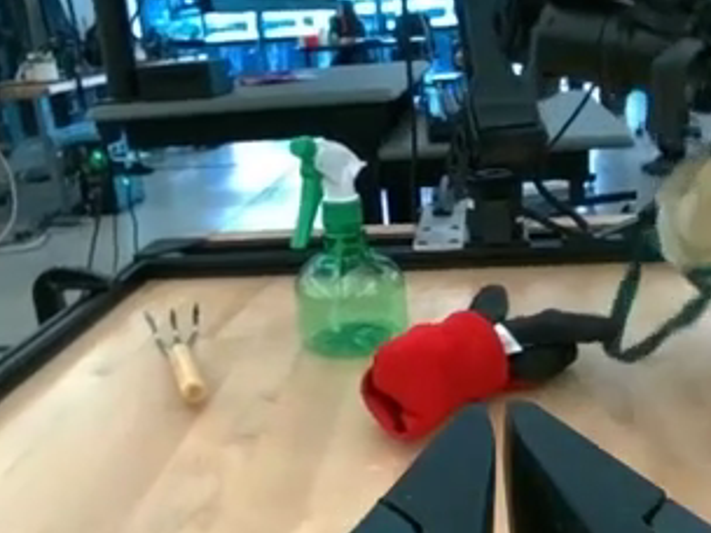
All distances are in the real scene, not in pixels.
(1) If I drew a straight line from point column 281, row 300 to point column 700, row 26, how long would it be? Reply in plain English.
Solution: ~0.426 m
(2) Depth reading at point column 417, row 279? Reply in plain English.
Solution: The depth is 0.742 m.
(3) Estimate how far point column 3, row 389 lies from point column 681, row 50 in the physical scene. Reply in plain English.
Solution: Somewhere around 0.521 m.
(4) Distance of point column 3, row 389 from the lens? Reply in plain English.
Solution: Depth: 0.580 m.
